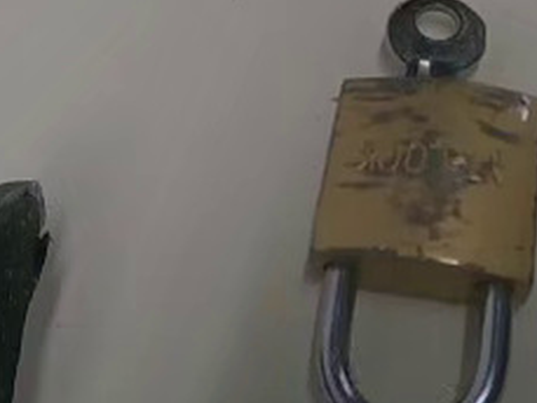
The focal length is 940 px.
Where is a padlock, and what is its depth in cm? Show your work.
Location: (430, 193)
Edges: (317, 215), (536, 233)
Apparent span = √((536 − 317)² + (233 − 215)²) = 220 px
Real span ≈ 2.3 cm
Distance = focal length × real span / apparent span = 940 × 2.3 / 220 = 9.8 cm
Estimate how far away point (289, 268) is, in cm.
10.4
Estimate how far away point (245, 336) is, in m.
0.101
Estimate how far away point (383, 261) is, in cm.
9.5
